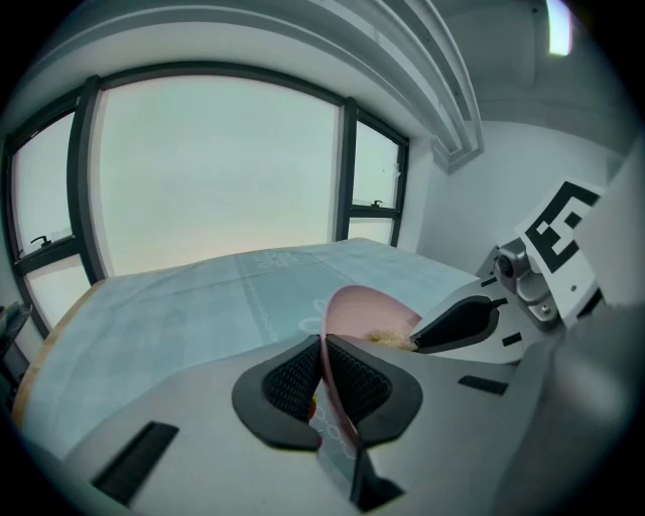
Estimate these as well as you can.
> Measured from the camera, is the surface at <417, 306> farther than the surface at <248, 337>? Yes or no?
yes
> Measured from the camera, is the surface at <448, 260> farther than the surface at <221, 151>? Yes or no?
yes
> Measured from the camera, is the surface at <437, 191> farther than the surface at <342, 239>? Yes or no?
yes
